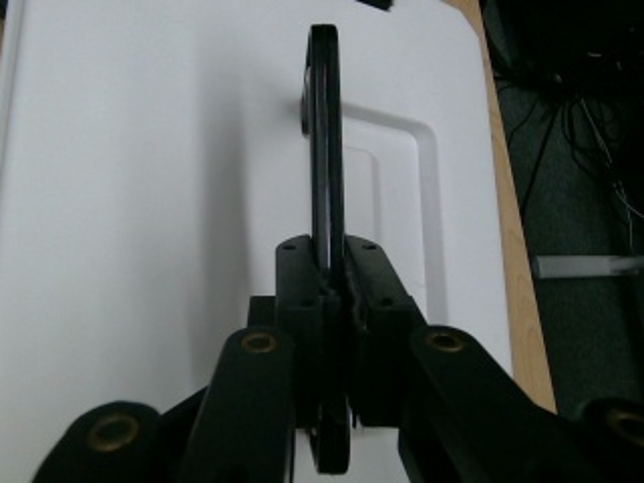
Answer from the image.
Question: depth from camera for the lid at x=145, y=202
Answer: Roughly 6.7 inches

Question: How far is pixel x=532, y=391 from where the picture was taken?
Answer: Roughly 15.9 inches

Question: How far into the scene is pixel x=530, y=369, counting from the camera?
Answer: Roughly 16.0 inches

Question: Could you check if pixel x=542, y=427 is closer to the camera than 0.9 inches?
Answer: No

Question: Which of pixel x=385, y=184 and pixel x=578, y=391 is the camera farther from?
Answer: Pixel x=578, y=391

